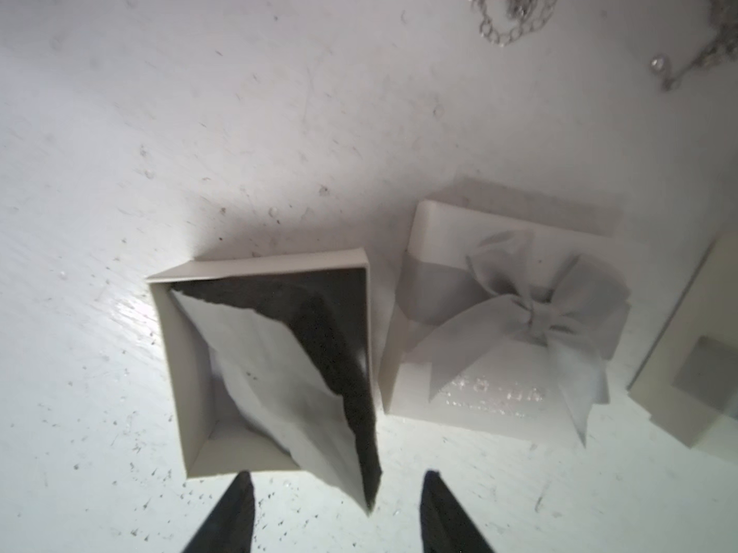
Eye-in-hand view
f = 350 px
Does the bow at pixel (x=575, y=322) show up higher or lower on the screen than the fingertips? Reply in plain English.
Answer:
The bow at pixel (x=575, y=322) is higher in the shot.
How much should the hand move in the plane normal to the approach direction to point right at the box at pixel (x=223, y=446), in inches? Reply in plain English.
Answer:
It's 1.8 inches to the left and 1.0 inches down.
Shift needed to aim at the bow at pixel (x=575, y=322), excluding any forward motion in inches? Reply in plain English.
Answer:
3.1 inches to the right and 1.1 inches up.
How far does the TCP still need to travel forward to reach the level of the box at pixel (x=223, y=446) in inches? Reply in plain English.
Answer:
Looks like 1.4 inches.
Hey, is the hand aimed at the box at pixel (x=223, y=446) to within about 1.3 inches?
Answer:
no
